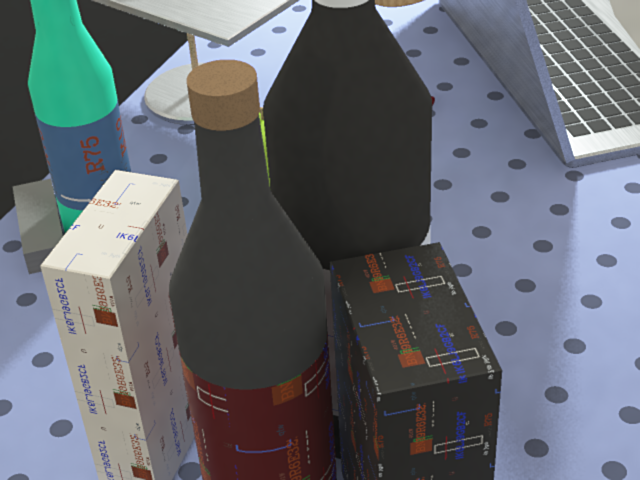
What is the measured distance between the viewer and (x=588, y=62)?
3.354 ft

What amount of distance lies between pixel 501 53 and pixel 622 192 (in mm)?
162

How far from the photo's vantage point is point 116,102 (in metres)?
0.813

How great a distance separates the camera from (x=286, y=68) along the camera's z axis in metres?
0.559

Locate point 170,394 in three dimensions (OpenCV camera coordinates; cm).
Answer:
(-8.9, 9.2, 66.1)

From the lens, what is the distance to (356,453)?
0.603m

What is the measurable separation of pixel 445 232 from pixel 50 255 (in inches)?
14.61

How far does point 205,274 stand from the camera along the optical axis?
1.679 ft

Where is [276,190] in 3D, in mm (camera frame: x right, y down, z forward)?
(-23, -26, 590)

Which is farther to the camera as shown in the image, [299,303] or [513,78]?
[513,78]

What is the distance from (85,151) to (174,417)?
232 millimetres

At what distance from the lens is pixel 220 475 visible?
0.589 meters

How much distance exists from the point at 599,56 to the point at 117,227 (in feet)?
1.954

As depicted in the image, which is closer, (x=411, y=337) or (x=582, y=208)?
(x=411, y=337)

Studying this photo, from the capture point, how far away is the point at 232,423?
1.821 feet

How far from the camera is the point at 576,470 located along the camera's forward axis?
677mm
